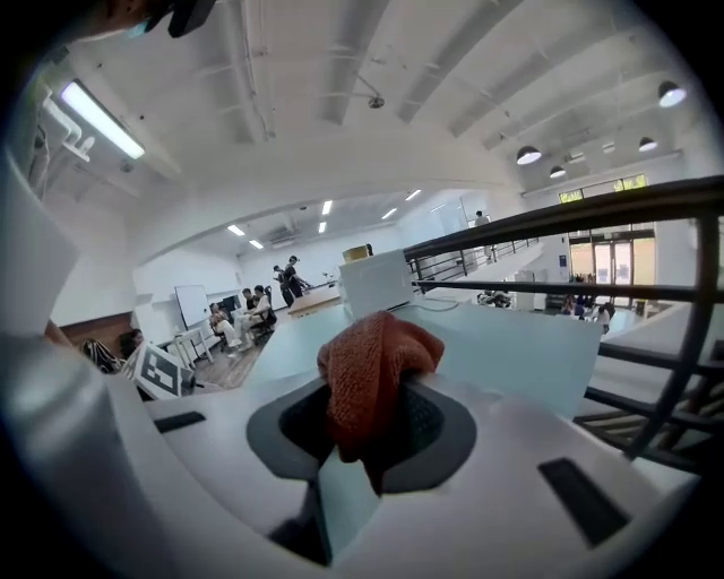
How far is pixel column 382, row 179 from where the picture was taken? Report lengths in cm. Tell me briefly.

Estimated at 287.0 cm.

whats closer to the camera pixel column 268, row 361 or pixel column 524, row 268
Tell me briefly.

Pixel column 268, row 361 is closer to the camera.

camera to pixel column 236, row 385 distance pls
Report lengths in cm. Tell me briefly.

175.2 cm.

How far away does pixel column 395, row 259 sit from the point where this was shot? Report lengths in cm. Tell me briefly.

Estimated at 74.3 cm.

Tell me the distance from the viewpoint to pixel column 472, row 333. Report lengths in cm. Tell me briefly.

About 39.2 cm.

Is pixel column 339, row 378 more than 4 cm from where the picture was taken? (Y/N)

Y

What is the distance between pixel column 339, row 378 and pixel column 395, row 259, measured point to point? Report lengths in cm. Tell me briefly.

Close to 69.8 cm.

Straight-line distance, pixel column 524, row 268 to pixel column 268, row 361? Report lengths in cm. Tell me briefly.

I get 597.2 cm.

